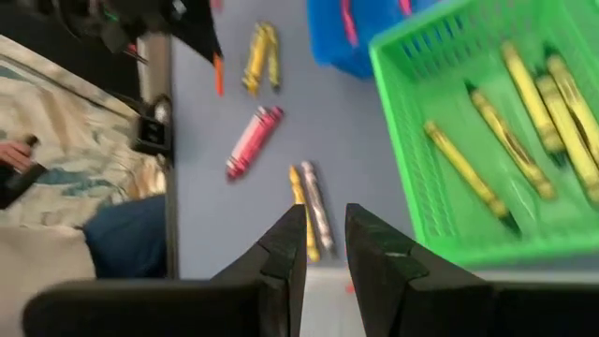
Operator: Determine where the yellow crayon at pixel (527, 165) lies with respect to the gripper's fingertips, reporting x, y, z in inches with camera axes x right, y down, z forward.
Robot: (5.0, -0.8, 2.8)
